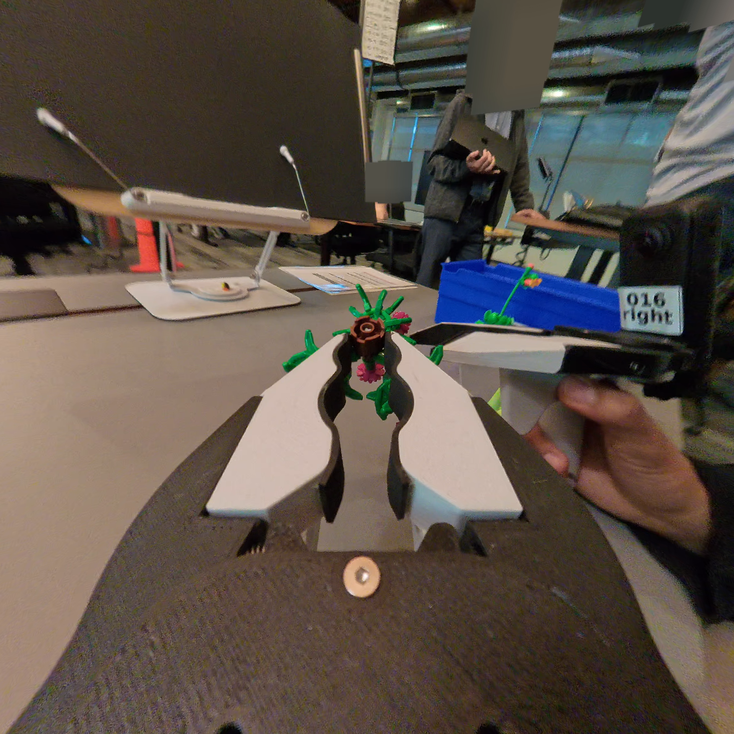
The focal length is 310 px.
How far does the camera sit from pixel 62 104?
0.294m

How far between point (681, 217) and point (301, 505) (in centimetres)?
24.5

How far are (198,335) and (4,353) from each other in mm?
160

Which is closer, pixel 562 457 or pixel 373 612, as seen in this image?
pixel 373 612

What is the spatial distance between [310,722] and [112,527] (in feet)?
0.623

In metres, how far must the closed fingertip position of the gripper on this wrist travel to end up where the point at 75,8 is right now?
0.453

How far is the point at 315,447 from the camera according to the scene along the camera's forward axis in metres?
0.078

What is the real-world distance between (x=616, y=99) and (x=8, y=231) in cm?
694.6

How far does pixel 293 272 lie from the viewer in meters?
0.727

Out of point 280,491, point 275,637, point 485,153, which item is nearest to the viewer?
point 275,637

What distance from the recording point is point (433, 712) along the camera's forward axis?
3.8 cm

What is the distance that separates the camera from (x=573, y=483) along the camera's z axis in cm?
22.5

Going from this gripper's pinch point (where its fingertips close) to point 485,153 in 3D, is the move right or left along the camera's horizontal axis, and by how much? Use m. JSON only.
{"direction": "right", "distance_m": 0.529}

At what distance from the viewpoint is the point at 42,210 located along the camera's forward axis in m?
1.654

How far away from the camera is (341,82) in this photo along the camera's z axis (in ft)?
1.513

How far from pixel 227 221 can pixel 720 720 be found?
53.6cm

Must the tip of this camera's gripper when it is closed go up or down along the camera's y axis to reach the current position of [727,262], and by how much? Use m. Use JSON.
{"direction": "up", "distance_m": 0.260}

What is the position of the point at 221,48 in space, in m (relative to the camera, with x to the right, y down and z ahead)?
(-0.173, -0.379, 0.367)

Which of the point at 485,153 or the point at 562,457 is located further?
the point at 485,153

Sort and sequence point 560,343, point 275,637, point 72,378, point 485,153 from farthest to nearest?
point 485,153
point 72,378
point 560,343
point 275,637

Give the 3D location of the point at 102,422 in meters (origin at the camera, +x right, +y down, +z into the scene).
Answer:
(-0.198, 0.041, 0.231)

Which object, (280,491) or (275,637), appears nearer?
(275,637)

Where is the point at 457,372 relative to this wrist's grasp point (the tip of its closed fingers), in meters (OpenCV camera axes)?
(0.110, 0.022, 0.221)

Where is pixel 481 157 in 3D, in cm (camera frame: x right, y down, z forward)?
(50.4, -92.5, 136.1)

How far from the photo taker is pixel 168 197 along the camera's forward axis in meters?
0.335

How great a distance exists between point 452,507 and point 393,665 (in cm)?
2.9

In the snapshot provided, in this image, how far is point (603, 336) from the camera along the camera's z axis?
186 millimetres
